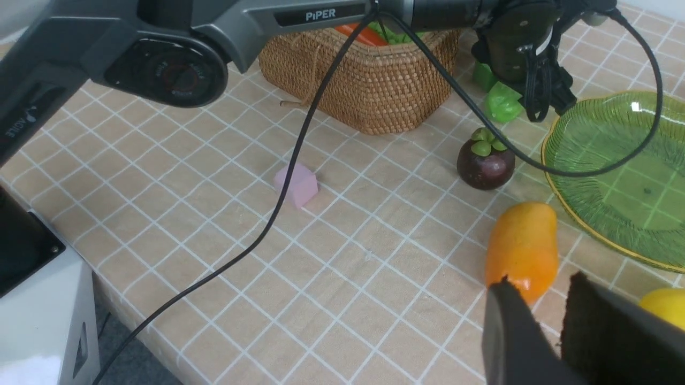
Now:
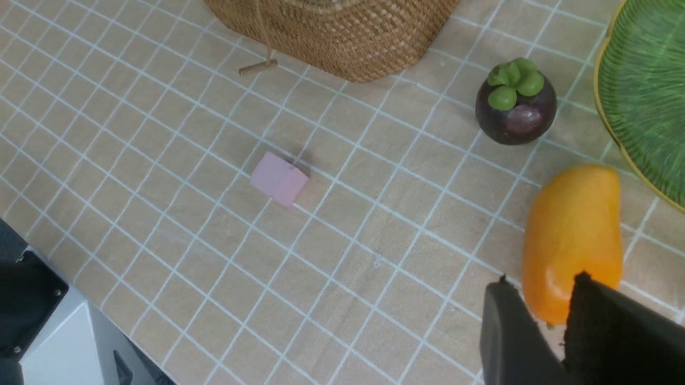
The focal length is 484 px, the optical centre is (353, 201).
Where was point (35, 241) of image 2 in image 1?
[41, 205]
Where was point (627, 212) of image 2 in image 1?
[559, 244]
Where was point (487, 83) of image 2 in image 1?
[469, 140]
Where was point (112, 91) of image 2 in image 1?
[151, 104]
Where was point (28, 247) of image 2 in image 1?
[31, 209]
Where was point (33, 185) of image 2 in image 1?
[51, 160]
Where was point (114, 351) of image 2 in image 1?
[84, 323]
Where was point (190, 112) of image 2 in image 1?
[222, 130]
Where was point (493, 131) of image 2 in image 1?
[470, 174]
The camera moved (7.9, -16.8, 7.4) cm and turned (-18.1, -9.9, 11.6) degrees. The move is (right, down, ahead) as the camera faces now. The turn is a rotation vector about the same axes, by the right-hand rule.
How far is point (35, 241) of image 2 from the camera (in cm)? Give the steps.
Match in image 1: (41, 205)
Lens distortion: small
With the camera's turn undone = (41, 205) rotated by (18.1, 9.9, -11.6) degrees = (134, 107)
Shift in y = 107 - 241 = -134 px
Pixels from centre = 107 - 201 = -94 px
Depth = (focal length * move down - pixels from centre * move ahead) / shift = (484 * (-16.8) - (-94) * 7.4) / (-134) = (-8131.2 - (-695.6)) / (-134) = -7435.6 / (-134) = 55.5 cm
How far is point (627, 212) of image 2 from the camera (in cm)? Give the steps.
Match in image 1: (559, 244)
Lens distortion: small
With the camera's turn undone = (559, 244) rotated by (18.1, 9.9, -11.6) degrees = (666, 28)
Shift in y = 28 - 212 = -184 px
Pixels from centre = 28 - 201 = -173 px
Depth = (focal length * move down - pixels from centre * move ahead) / shift = (484 * (-16.8) - (-173) * 7.4) / (-184) = (-8131.2 - (-1280.2)) / (-184) = -6851 / (-184) = 37.2 cm
